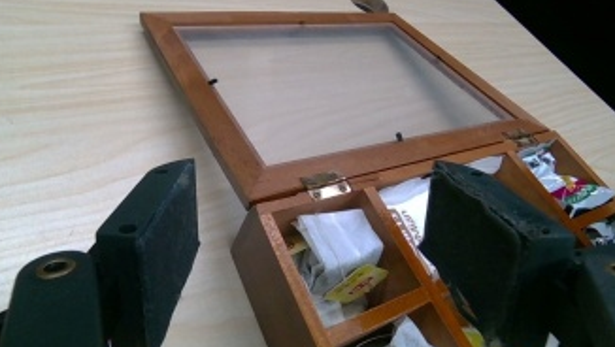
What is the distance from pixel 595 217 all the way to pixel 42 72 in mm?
365

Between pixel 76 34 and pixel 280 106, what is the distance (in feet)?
0.503

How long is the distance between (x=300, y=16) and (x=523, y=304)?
34.0 cm

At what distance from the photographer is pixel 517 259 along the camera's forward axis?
7.5cm

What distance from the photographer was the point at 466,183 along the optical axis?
0.307ft

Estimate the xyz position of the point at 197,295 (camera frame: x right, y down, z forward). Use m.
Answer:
(-0.056, 0.062, 0.205)

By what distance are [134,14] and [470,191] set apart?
30.7 centimetres

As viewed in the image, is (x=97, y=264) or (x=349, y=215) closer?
(x=97, y=264)

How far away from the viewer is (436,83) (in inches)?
15.96

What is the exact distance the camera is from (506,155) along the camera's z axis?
285mm

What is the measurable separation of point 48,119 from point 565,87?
1.770 feet

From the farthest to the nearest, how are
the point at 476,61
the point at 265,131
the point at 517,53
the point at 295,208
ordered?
the point at 517,53 → the point at 476,61 → the point at 265,131 → the point at 295,208

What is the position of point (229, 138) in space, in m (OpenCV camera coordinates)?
(-0.042, -0.019, 0.218)

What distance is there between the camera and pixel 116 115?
0.817ft

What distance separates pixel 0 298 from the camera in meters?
0.171

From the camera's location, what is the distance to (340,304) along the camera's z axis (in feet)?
0.680

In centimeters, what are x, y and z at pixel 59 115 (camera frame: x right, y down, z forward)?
(-14.9, -3.5, 23.5)

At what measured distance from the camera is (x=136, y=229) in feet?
0.218

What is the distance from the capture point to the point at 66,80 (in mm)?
252

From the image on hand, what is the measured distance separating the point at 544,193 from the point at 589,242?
0.037 meters

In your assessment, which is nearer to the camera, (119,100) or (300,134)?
(119,100)

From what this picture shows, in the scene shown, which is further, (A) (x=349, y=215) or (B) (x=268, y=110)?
(B) (x=268, y=110)

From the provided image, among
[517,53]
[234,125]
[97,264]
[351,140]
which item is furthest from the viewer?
[517,53]
